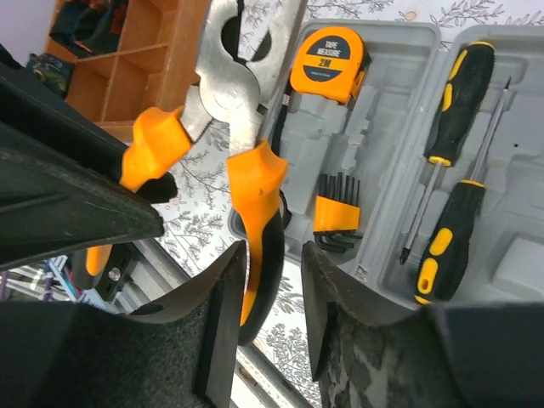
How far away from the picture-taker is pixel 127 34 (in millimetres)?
380

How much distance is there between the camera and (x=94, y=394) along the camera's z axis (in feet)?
0.101

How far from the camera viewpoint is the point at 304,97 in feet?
0.924

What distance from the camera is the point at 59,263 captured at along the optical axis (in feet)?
1.436

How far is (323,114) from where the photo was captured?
27.5 centimetres

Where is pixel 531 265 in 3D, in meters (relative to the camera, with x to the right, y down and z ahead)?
(0.149, 0.034, 0.191)

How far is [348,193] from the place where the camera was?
25.6 cm

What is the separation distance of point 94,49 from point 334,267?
0.411 metres

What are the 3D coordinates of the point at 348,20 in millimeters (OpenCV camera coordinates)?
(61, -154, 271)

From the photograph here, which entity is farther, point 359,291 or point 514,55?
point 514,55

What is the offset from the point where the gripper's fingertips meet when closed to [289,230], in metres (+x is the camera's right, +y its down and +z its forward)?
(0.013, 0.001, 0.132)

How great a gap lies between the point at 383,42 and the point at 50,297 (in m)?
0.490

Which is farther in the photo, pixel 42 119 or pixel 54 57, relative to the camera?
pixel 54 57

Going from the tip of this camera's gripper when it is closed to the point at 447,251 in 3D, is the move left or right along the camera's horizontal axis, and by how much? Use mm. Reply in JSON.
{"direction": "right", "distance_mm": 107}

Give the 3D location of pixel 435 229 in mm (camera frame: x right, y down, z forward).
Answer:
(105, 14, 217)

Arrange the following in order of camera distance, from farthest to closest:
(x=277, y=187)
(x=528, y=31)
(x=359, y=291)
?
(x=528, y=31), (x=277, y=187), (x=359, y=291)

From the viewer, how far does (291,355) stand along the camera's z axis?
269 millimetres

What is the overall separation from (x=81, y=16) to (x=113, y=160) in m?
0.358

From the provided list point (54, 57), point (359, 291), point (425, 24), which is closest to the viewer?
point (359, 291)

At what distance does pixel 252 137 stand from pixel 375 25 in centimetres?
21.2

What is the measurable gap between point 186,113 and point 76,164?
0.044 m

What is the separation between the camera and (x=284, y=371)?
0.886ft

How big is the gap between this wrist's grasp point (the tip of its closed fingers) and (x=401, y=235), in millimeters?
118

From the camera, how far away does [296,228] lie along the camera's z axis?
0.914ft

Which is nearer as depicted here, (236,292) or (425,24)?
(236,292)

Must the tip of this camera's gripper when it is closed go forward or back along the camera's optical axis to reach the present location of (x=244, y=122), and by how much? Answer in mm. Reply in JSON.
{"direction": "back", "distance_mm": 41}

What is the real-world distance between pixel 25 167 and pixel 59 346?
0.103m
